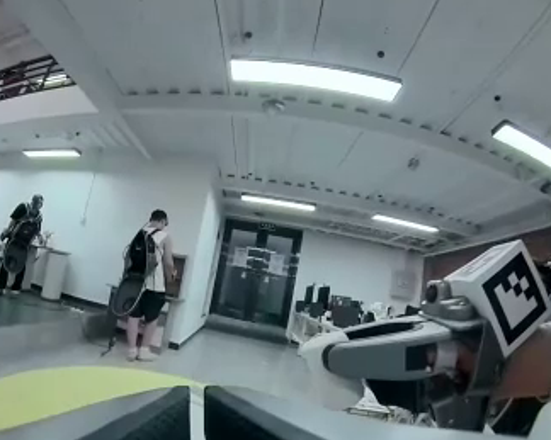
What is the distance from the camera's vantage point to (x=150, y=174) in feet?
11.906

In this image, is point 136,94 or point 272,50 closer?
point 272,50

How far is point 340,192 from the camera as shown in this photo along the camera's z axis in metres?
4.729

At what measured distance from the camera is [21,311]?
1.672 meters

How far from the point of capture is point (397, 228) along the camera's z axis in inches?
207.84

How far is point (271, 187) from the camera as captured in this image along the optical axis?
15.279 feet

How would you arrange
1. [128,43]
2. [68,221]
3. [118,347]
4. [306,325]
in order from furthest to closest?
[306,325] > [68,221] > [118,347] > [128,43]

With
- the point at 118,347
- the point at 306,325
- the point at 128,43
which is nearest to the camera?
the point at 128,43

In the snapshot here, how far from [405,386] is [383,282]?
5673mm

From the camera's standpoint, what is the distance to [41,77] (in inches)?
109.58

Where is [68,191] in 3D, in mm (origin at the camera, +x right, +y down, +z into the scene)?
(-3311, -615, 3351)

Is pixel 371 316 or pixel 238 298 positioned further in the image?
pixel 238 298

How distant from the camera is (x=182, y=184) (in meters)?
3.658

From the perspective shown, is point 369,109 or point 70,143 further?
point 70,143

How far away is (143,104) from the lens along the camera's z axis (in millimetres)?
2503

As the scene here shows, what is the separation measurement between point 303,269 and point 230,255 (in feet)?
4.822

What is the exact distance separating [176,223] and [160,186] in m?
0.655

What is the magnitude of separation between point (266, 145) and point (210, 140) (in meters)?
0.772

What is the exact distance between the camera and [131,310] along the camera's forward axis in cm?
232.8

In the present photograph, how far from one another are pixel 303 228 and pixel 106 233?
3628mm

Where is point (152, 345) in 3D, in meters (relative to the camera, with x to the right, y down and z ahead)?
(-1.441, 1.534, 2.612)

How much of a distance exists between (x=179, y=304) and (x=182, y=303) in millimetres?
53

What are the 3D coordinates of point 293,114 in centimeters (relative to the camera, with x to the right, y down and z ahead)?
(20.6, -104.9, 261.2)
